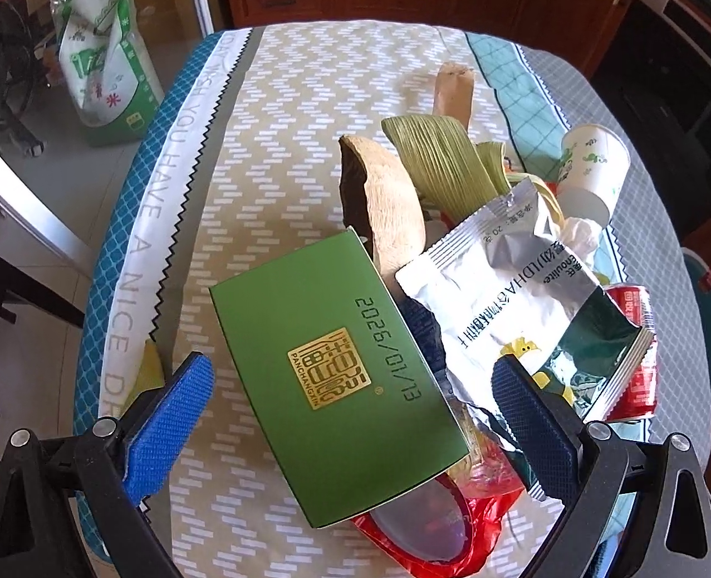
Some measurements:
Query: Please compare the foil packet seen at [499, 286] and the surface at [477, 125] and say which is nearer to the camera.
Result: Should be the foil packet seen at [499, 286].
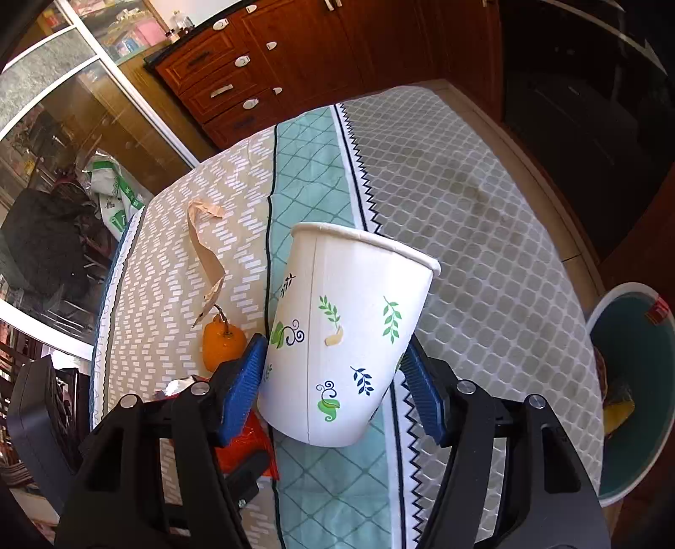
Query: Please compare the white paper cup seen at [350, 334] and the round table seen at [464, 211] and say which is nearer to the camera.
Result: Should be the white paper cup.
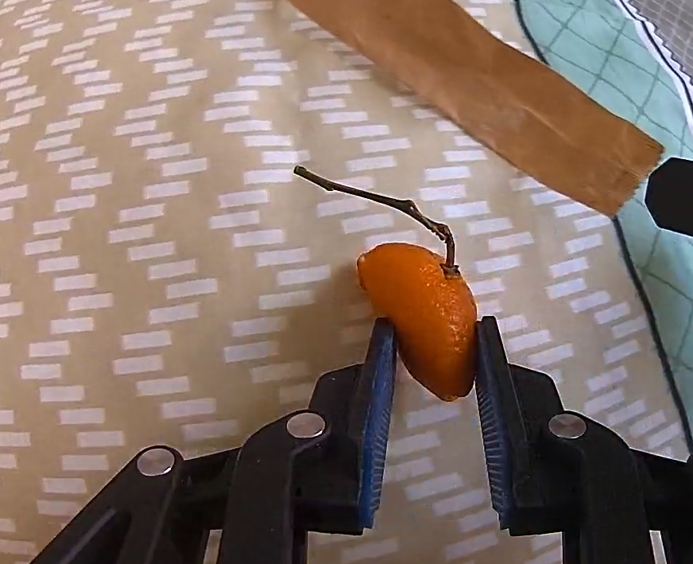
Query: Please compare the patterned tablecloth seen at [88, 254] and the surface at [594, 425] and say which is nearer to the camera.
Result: Should be the surface at [594, 425].
